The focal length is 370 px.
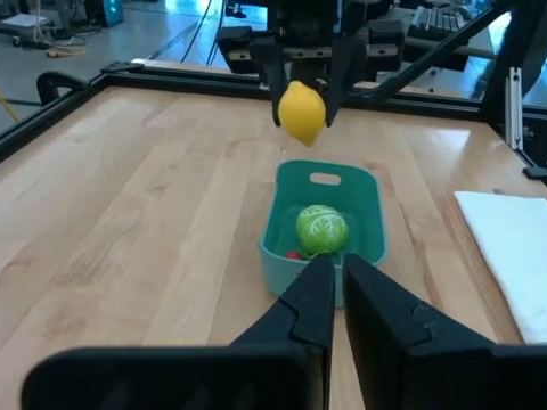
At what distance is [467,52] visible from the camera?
0.846m

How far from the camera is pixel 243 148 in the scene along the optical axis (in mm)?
527

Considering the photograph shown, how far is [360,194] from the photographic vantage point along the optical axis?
38.5 cm

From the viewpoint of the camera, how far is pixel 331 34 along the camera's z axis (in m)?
0.347

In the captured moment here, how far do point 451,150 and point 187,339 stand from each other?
0.477 metres

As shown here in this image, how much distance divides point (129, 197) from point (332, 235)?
0.232 meters

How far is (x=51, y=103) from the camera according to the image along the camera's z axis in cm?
58.2

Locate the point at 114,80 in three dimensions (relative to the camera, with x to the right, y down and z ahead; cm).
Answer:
(-28.6, -22.6, 69.6)

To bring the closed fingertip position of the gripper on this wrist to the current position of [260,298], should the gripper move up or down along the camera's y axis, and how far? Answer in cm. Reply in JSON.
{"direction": "down", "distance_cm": 5.8}

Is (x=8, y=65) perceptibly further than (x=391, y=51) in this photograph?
Yes

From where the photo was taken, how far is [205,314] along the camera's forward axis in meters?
0.295

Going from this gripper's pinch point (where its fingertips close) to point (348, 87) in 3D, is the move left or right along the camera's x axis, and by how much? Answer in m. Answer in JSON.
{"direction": "right", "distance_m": 0.051}

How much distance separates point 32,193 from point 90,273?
156mm

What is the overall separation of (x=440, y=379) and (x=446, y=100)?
75.8cm

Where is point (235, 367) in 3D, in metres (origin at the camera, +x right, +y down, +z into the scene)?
(-0.004, 0.015, 0.035)

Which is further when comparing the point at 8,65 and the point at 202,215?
the point at 8,65

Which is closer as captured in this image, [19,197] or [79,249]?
[79,249]

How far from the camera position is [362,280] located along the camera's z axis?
0.084 meters

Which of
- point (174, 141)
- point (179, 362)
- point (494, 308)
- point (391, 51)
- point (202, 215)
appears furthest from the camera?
point (174, 141)

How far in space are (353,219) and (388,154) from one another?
0.612 ft

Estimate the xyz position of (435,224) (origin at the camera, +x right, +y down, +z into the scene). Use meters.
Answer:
(0.182, 0.023, 0.399)

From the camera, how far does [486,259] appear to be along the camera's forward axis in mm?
352

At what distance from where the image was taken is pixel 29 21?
367.2cm

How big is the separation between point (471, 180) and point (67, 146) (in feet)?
1.776

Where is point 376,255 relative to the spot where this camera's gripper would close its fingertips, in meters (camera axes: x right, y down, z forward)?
(0.069, 0.023, 0.202)

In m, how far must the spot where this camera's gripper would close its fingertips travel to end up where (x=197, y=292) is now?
0.228

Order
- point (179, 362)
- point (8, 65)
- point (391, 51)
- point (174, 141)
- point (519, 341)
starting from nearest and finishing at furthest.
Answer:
point (179, 362), point (519, 341), point (391, 51), point (174, 141), point (8, 65)
